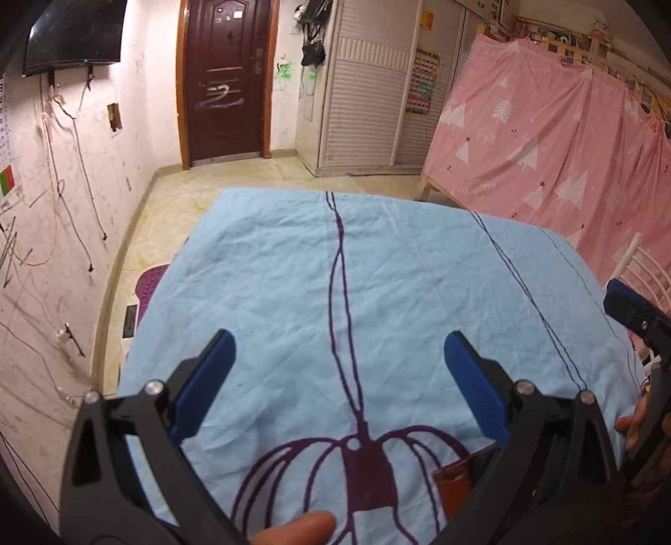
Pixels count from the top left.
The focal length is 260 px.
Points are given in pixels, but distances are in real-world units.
[INFO] point (159, 108) ↔ point (256, 229) distance: 248.6 cm.
[INFO] distance camera to point (455, 467): 10.0 cm.
[INFO] point (466, 460) depth value: 9.8 cm.
[INFO] farther from camera (point (256, 229) vs point (309, 83)): Point (309, 83).
[INFO] point (307, 307) depth (from camera): 18.2 cm.
[INFO] point (159, 108) camera depth: 159.5 cm.
[INFO] point (307, 307) → point (309, 83) length: 228.1 cm.
